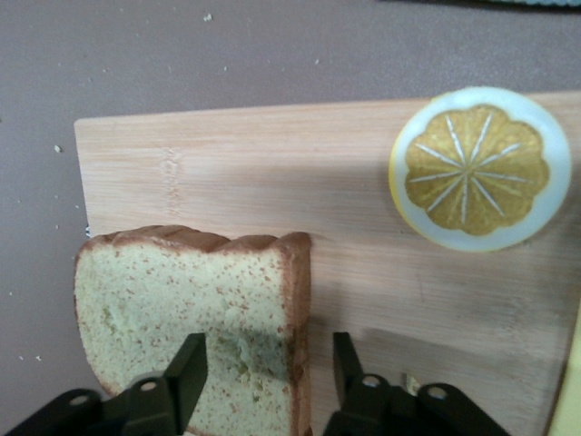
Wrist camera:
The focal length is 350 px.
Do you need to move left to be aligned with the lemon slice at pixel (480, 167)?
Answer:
no
